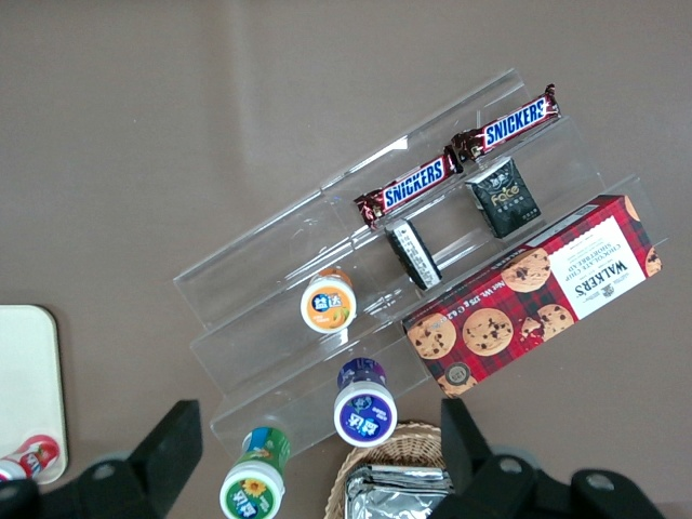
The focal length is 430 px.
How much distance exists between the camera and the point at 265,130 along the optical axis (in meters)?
0.553

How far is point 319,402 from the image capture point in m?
0.480

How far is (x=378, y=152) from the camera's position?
55.7 centimetres

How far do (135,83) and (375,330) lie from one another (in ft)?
1.403

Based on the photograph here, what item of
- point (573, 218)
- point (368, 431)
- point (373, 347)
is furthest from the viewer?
point (373, 347)

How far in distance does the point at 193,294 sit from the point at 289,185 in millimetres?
194

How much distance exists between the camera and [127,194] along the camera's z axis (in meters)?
0.556

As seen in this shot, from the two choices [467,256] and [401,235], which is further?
[467,256]

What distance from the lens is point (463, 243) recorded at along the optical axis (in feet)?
1.879

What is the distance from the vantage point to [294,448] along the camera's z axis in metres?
0.488

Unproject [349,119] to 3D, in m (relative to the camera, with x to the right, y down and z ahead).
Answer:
(-0.004, -0.177, 0.553)

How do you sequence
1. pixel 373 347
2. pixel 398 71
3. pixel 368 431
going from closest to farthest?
pixel 368 431 → pixel 373 347 → pixel 398 71

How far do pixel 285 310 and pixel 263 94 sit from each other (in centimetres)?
28.1

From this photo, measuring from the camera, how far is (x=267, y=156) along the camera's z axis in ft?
1.824

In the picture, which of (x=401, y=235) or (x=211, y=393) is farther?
(x=211, y=393)

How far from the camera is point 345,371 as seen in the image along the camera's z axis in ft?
1.351

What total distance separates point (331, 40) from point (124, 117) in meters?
0.278

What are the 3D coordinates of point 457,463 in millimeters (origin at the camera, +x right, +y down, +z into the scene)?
(29, 57, 118)

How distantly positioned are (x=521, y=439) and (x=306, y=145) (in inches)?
20.03

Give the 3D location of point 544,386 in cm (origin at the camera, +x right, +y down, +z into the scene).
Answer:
(26.4, 17.9, 59.3)

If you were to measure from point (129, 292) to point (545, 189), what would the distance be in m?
0.563

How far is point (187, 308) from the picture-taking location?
575 millimetres

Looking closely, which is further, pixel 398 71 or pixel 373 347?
pixel 398 71
